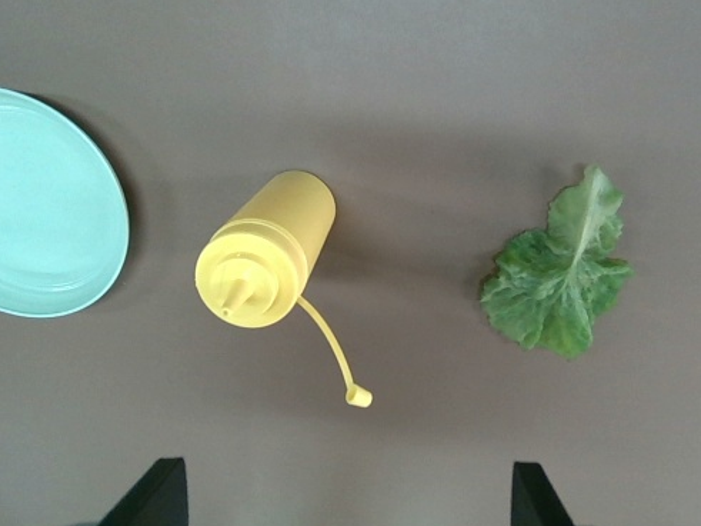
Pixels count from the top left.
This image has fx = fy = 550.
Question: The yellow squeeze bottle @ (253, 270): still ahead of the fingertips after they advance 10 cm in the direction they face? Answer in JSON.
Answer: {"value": true}

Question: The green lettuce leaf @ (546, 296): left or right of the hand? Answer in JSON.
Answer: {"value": "right"}

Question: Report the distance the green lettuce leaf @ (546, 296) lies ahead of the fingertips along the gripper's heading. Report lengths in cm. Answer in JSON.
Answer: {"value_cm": 31.5}

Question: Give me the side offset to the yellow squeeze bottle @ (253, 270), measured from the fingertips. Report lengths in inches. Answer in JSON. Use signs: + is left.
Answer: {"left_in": 2.6}

